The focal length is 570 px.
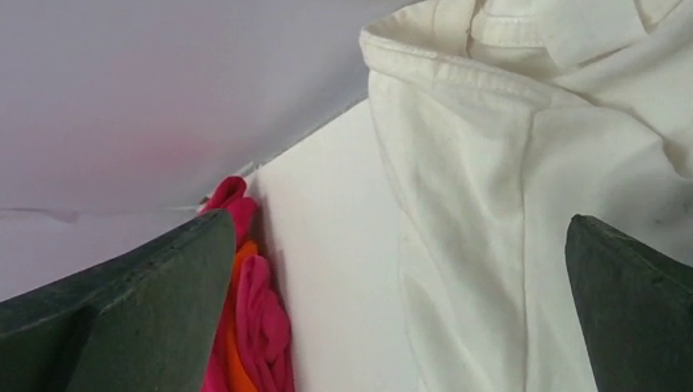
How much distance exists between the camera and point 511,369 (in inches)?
7.22

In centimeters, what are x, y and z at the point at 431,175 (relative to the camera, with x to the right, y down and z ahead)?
(3.1, -0.8, 20.4)

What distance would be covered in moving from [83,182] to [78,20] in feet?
0.908

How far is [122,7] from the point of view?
9.24 inches

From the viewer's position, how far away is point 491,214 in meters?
0.187

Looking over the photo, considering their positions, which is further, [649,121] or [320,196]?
[320,196]

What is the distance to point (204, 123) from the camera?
14.69 inches

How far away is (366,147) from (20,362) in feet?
0.698

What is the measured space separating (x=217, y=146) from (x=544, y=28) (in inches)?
11.63

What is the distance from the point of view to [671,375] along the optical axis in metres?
0.088

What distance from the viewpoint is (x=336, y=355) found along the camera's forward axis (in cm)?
31.0

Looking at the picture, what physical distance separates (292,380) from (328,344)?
0.067 m

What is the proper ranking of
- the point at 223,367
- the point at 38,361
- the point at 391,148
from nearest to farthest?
the point at 38,361, the point at 391,148, the point at 223,367

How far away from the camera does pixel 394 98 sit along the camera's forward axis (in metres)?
0.217

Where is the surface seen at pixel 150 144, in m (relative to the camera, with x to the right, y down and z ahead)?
(-0.133, -0.036, 0.407)

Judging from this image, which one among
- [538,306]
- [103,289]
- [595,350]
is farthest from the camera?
[538,306]

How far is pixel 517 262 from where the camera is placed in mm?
180

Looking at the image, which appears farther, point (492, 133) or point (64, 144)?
point (64, 144)

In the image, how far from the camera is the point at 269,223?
408 mm

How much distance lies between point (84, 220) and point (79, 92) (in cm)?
35.4

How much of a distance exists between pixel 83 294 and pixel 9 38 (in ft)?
0.689

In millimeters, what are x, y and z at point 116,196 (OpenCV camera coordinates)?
(-211, -1, 554)

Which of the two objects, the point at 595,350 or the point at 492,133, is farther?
the point at 492,133
